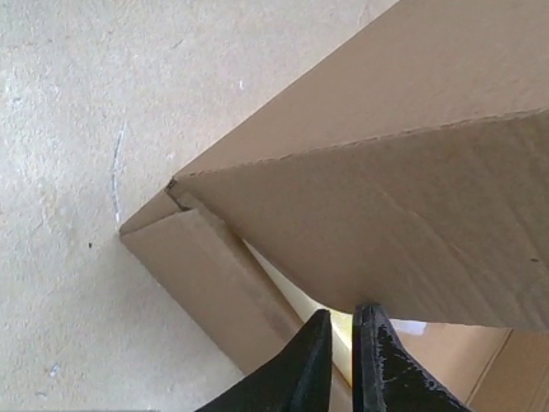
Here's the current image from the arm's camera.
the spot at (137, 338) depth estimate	20.1 cm.
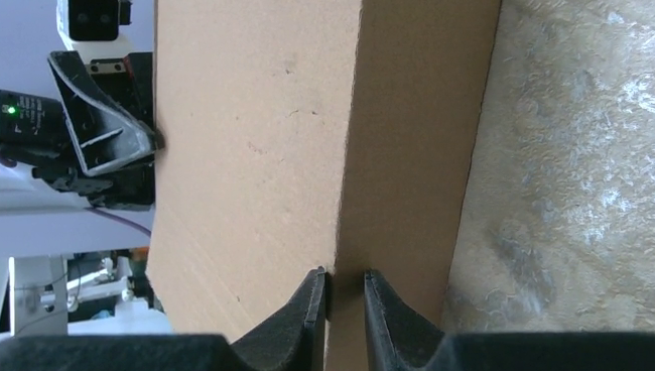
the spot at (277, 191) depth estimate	18.1 cm.
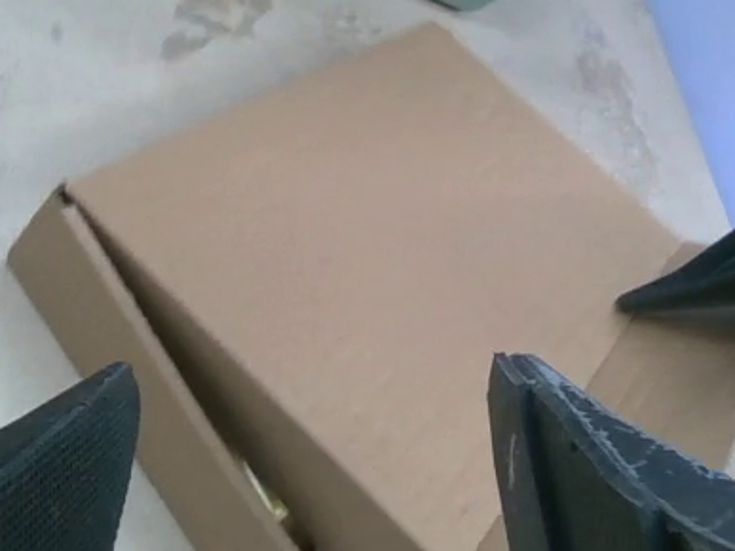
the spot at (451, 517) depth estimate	28.2 cm.
